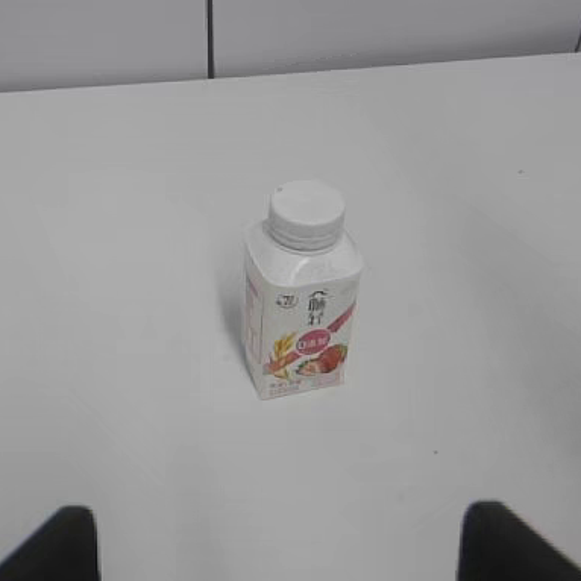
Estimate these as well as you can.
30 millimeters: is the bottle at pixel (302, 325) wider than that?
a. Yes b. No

a

